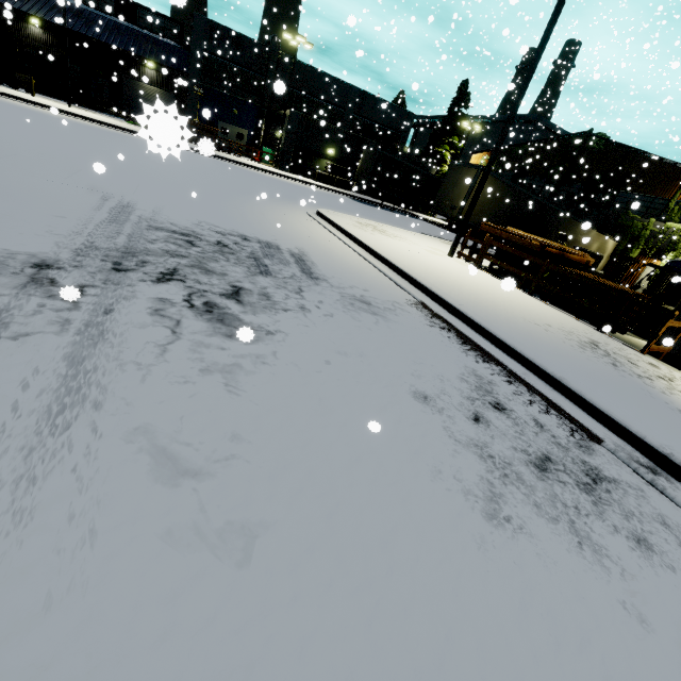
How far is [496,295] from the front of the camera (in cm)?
956

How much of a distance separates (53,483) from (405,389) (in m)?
3.29

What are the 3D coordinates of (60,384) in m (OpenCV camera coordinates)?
(-2.22, 0.35, 2.69)

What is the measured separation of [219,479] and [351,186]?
118 ft

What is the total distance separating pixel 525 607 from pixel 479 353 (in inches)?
166

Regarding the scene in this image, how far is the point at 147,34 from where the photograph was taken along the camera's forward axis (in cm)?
3500

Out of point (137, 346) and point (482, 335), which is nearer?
point (137, 346)

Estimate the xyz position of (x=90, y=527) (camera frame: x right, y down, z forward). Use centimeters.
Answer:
(-138, 103, 188)

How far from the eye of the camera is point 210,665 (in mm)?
1544

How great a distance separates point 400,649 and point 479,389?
3.45m

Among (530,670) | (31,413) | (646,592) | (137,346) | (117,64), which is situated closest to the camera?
(530,670)

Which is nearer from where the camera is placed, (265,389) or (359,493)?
(359,493)

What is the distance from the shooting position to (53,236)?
510 centimetres

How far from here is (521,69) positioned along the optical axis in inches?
2290

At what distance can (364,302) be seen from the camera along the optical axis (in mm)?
6551

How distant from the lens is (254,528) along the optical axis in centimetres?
213

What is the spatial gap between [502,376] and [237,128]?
4063 centimetres

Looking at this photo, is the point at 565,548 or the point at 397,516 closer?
the point at 397,516

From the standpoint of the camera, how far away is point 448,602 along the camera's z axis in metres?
2.09

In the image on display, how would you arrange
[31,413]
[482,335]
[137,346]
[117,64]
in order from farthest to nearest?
[117,64] > [482,335] > [137,346] > [31,413]

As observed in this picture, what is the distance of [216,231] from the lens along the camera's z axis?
8.00 metres

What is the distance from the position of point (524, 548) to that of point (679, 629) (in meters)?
1.08

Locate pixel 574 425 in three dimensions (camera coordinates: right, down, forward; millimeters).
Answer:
(3170, 1148, 4621)
